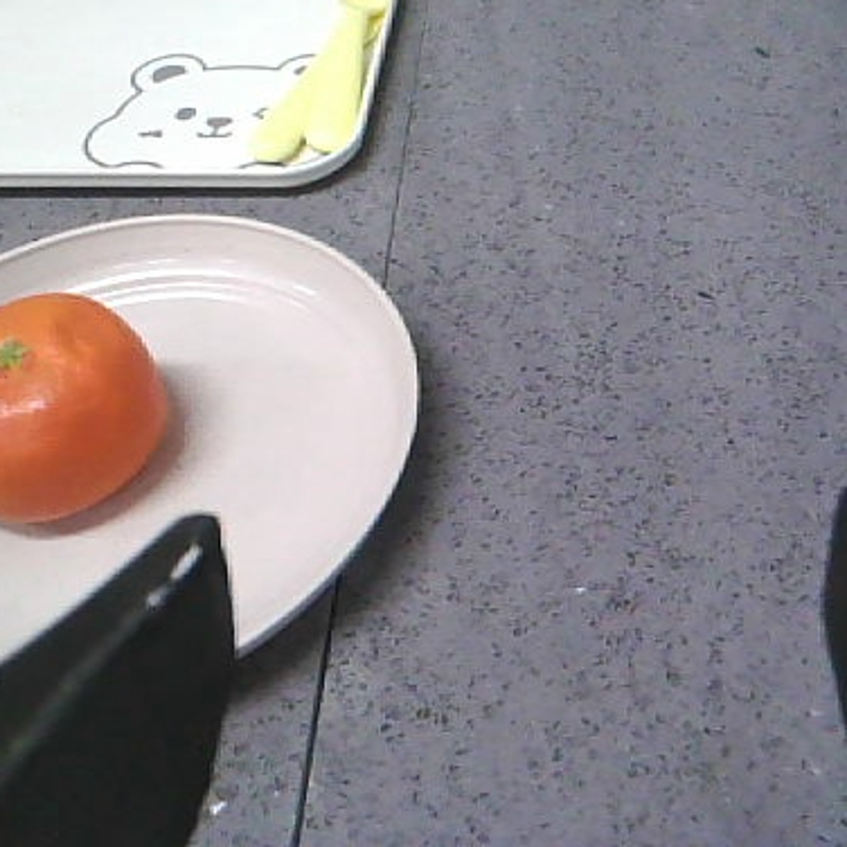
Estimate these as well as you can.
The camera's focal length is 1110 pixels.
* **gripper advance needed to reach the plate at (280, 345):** 10.5 inches.
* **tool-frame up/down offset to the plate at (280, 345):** 3.6 inches down.
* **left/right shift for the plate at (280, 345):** 3.6 inches to the left.
